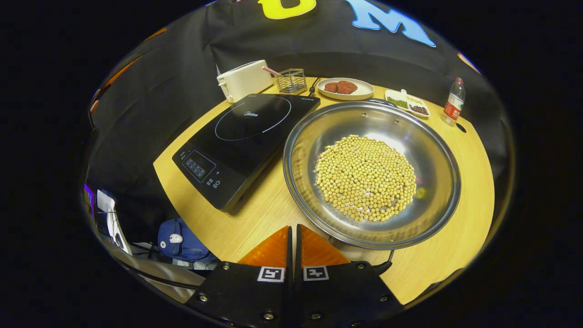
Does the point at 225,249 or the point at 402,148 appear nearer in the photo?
the point at 225,249

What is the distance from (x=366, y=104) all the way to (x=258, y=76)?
1.530 feet

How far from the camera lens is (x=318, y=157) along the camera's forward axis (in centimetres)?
24.5

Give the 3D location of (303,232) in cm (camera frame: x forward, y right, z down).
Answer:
(12.2, 1.0, 6.7)

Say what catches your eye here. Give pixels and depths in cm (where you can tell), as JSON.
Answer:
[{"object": "blue bag", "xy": [182, 241], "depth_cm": 48.4}, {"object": "wide steel pot", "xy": [428, 141]}, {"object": "white box", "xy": [244, 79], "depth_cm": 43.6}, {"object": "small divided dish", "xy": [411, 100]}, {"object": "bottle", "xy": [454, 107]}, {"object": "black induction cooktop", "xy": [246, 132], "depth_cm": 28.1}]

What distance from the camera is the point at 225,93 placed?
46.7 centimetres

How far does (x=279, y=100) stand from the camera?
0.354 meters

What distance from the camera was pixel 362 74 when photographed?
0.462 meters

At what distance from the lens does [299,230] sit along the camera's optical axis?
12.6 centimetres

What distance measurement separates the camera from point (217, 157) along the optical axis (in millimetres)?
246

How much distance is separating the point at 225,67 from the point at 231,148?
85.1 cm

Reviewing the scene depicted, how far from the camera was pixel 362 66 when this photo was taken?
0.425 meters

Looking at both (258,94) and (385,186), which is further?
(258,94)

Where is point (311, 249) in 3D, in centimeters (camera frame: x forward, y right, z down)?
(9.4, 1.4, 7.0)

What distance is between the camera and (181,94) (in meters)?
0.657

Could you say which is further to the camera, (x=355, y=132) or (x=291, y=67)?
(x=291, y=67)

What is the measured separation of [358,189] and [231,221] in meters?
0.214

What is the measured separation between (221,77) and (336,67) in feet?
1.621
